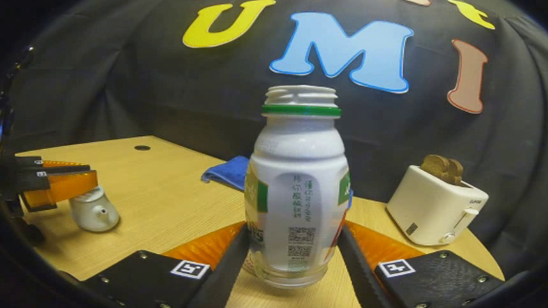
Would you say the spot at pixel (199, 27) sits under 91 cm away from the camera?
Yes.
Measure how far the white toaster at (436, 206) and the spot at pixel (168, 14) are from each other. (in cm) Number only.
101.0
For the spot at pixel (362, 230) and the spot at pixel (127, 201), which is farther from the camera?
spot at pixel (127, 201)
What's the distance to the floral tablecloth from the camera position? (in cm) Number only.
Floral tablecloth not found.
